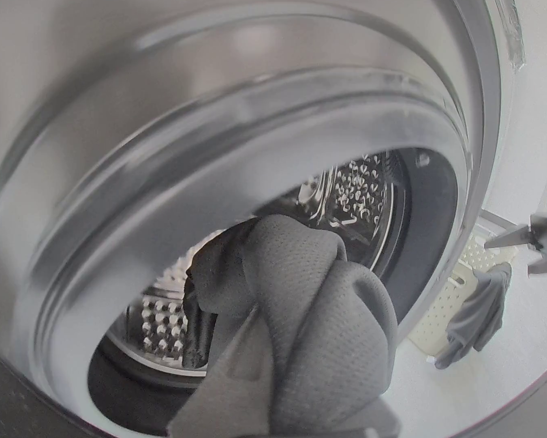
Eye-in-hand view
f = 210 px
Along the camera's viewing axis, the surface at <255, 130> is 3.6cm out.
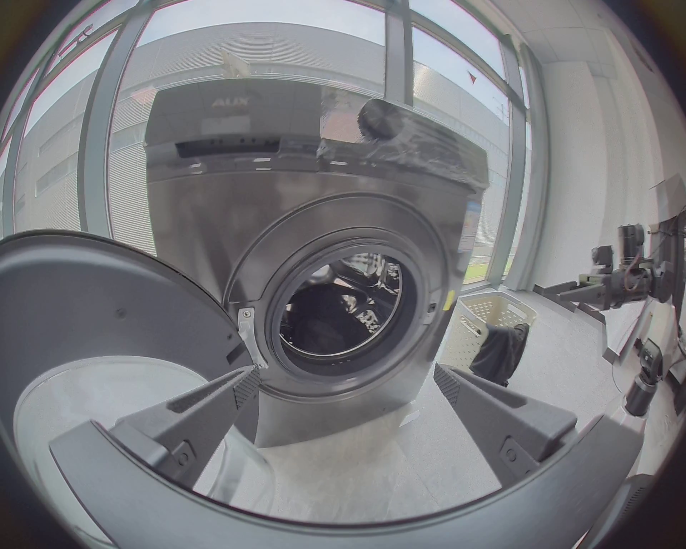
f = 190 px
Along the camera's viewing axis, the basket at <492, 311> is 78.9cm out.
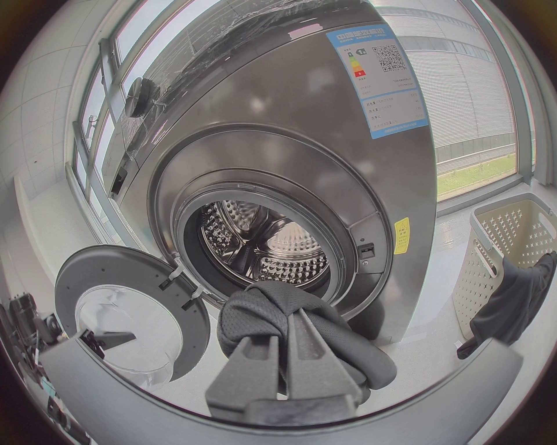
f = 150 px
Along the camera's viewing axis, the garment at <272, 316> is 6.7cm out.
